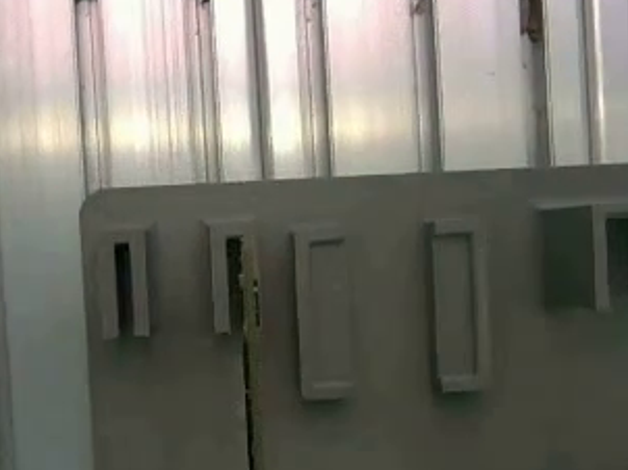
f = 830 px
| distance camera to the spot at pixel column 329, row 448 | 28.9 cm |
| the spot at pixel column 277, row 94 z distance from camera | 29.6 cm |
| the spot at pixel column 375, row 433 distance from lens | 29.2 cm |
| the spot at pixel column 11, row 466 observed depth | 28.3 cm |
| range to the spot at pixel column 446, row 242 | 28.8 cm |
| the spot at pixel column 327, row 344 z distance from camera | 28.1 cm |
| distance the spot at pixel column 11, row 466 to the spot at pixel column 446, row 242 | 17.3 cm |
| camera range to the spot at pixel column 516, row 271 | 29.9 cm |
